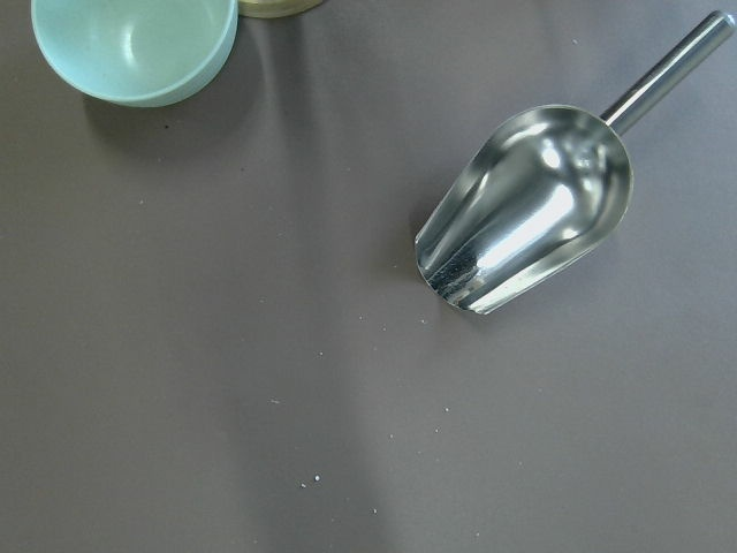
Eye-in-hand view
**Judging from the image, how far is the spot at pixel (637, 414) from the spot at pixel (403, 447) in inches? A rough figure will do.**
6

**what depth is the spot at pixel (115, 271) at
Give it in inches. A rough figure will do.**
15

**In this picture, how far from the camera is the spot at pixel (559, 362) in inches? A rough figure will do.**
14

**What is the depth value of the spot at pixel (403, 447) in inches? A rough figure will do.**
15

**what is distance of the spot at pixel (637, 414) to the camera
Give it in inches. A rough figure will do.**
14

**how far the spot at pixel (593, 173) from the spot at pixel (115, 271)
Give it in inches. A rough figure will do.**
13

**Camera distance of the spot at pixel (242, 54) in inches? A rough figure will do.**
15

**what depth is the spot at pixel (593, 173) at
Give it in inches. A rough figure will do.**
13

